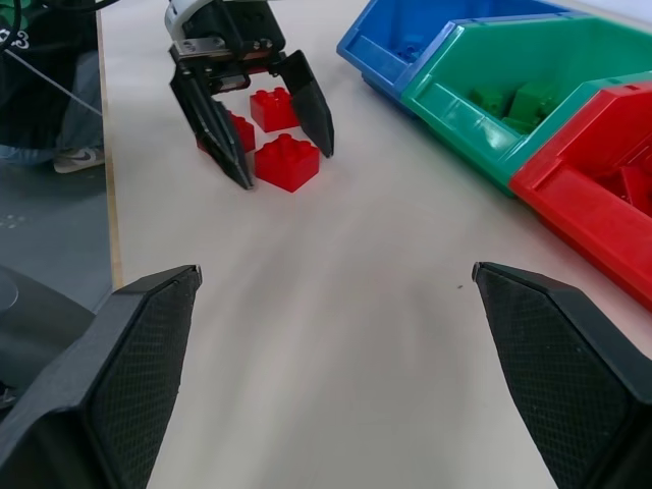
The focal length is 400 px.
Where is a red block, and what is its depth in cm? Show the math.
Location: (286, 162)
Edges: (259, 149), (316, 174)
Size in pixels = √((316 − 259)² + (174 − 149)²) = 62 px
True size ≈ 4.0 cm
Distance = focal length × true size / size in pixels = 400 × 4.0 / 62 = 25.8 cm
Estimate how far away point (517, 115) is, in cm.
31.0
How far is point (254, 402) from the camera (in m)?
0.153
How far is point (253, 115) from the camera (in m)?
0.317
